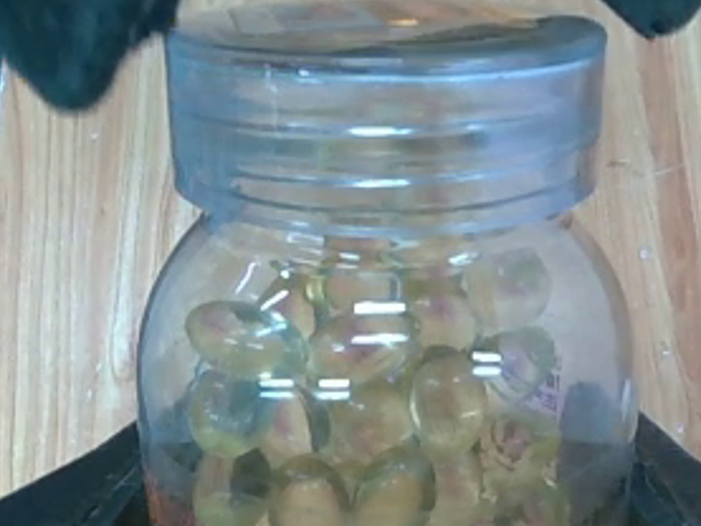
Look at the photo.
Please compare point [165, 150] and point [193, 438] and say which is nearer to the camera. Point [193, 438]
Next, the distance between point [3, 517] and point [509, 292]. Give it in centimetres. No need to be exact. 5 centimeters
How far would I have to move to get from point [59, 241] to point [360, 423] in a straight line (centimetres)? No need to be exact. 32 centimeters
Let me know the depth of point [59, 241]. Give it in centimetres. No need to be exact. 38 centimeters
